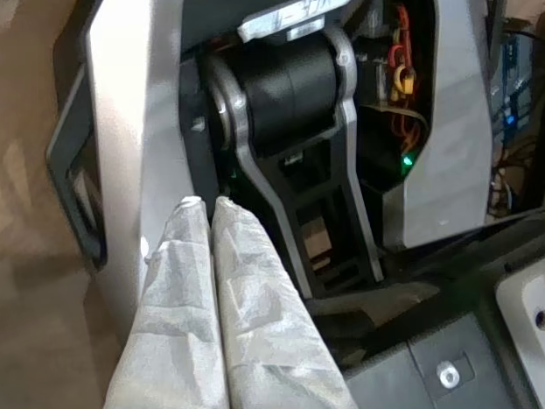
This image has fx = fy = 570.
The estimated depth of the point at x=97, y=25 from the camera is 51.1 cm.
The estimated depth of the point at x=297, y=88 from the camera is 65.6 cm.
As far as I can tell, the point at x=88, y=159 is 57.8 cm from the camera.
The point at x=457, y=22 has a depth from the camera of 72.5 cm.
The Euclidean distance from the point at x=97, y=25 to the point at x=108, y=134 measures 10.5 cm.
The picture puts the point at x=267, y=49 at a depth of 65.0 cm.
